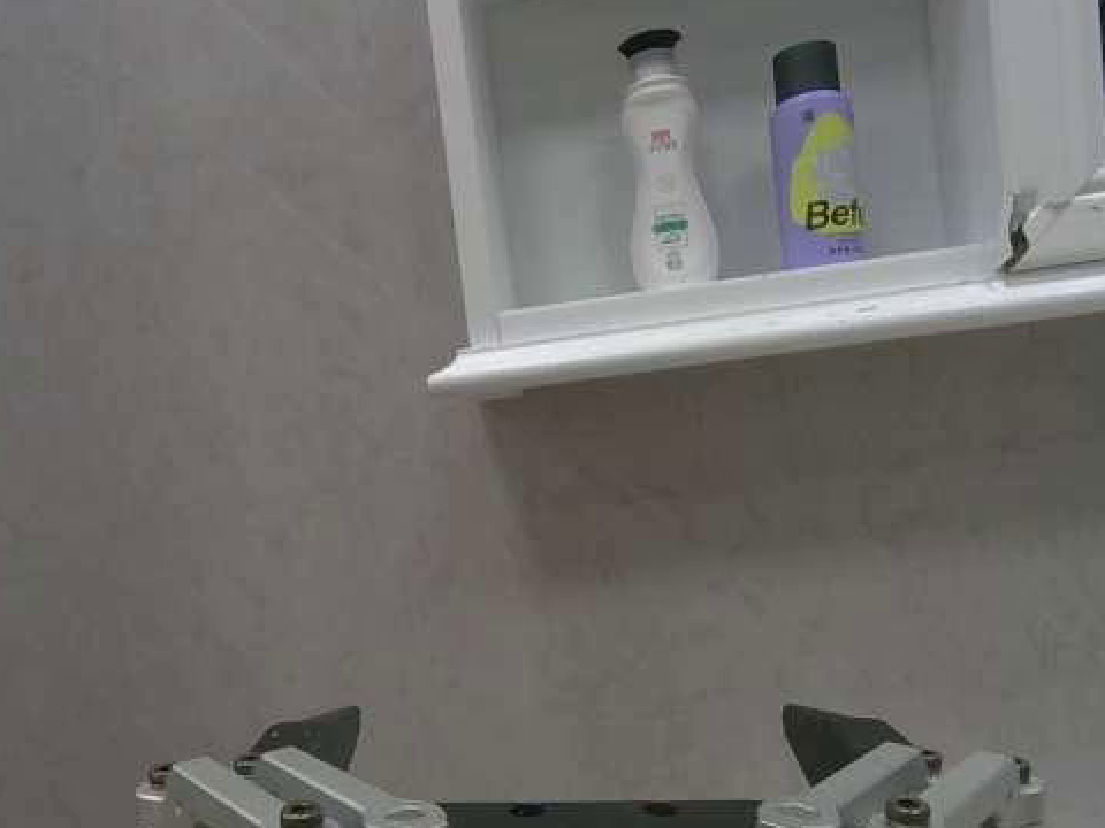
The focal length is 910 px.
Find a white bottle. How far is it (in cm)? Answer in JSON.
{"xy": [673, 240], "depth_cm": 51.2}
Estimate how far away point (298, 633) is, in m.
0.64
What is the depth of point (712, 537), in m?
0.59
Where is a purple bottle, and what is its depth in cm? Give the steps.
Pixel: (822, 210)
Edges: (804, 45), (826, 262)
Apparent span = √((826 - 804)² + (262 - 45)²) = 218 px
Actual span ≈ 11.9 cm
Depth = focal length × actual span / apparent span = 910 × 11.9 / 218 = 49.7 cm
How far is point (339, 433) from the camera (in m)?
0.62
